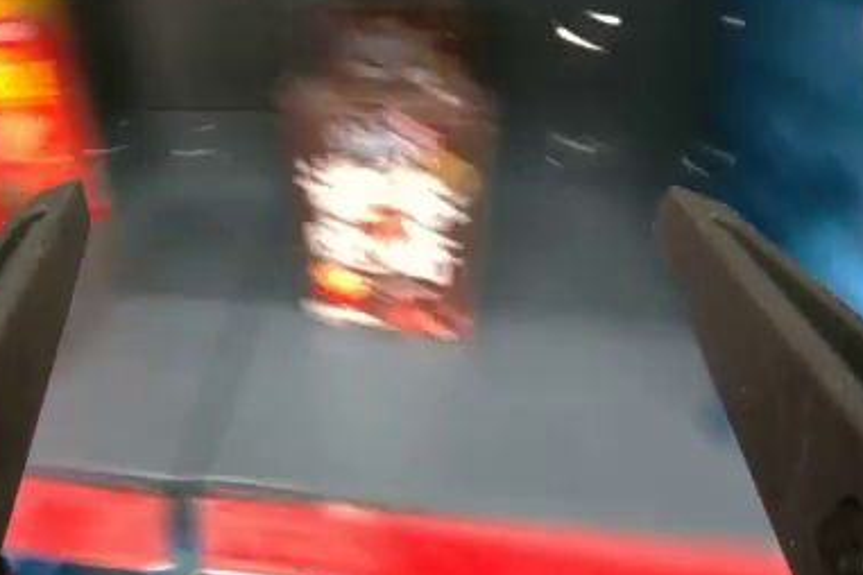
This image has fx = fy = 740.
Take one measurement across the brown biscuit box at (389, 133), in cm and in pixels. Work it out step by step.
Real span ≈ 20.7 cm
Edge pixels: (386, 6), (394, 330)
Apparent span = √((394 − 386)² + (330 − 6)²) = 324 px
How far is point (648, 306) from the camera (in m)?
0.46
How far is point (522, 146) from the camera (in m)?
0.57
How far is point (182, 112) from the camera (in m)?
0.58
